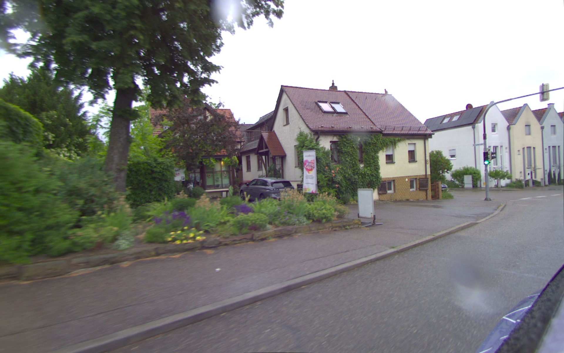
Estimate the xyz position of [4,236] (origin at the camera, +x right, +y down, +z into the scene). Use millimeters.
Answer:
(-3764, 844, 4013)

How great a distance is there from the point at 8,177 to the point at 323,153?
1390 cm

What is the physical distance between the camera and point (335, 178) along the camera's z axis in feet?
53.0

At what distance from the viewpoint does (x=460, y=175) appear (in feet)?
118

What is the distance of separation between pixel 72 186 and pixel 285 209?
4712 mm

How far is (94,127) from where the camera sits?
38.2 ft

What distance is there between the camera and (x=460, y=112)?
39.7 m

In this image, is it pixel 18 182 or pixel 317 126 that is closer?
pixel 18 182

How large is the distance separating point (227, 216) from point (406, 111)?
1861cm

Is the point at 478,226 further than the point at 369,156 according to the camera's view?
No

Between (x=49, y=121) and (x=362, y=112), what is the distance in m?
18.8

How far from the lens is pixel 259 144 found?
21.5m

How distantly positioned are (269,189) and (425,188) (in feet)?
37.1

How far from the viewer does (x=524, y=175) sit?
1429 inches

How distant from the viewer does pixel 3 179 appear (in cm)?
404

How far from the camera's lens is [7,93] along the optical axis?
54.7 feet

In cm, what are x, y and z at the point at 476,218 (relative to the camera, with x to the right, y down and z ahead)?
(713, 156, 1049)

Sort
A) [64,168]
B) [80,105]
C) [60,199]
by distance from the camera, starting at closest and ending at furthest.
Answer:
[60,199], [64,168], [80,105]

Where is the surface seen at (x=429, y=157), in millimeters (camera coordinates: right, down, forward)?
(10433, -1015, 20092)

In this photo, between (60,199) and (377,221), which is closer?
(60,199)

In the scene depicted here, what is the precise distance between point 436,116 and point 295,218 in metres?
43.5

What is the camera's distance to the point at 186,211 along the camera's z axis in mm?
6257

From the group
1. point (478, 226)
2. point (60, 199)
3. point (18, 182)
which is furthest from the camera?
point (478, 226)
